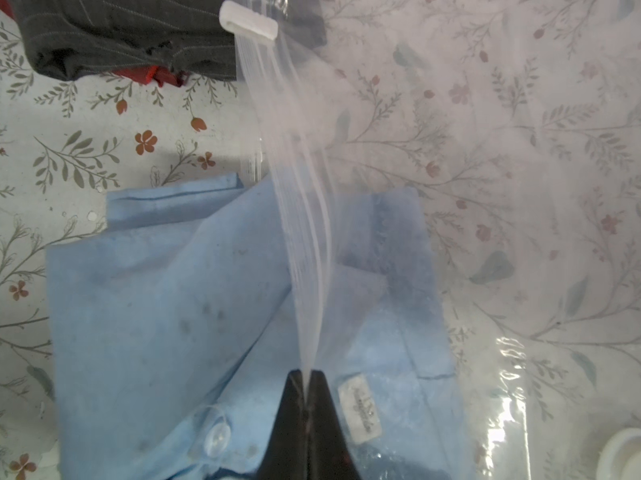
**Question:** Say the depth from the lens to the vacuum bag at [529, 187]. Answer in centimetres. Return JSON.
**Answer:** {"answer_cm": 21.1}

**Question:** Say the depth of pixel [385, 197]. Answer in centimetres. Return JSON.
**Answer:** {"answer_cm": 19.7}

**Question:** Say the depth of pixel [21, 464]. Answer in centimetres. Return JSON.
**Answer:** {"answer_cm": 16.2}

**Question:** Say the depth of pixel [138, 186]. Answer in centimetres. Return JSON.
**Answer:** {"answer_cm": 18.4}

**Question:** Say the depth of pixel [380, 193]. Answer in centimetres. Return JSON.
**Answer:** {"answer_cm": 19.8}

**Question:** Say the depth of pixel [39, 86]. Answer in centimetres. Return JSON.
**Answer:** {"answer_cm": 18.4}

